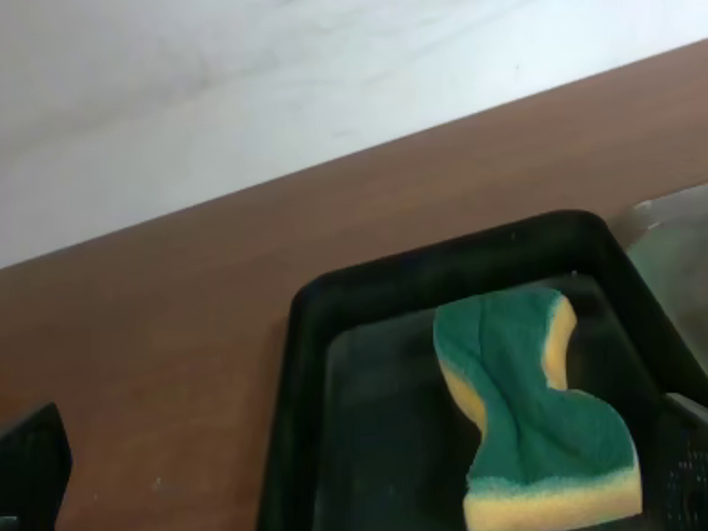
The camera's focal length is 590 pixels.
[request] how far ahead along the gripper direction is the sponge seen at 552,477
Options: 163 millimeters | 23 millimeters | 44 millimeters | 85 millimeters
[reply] 85 millimeters
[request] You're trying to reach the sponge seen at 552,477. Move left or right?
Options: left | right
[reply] right
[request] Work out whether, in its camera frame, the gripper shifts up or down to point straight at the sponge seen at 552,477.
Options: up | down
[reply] down
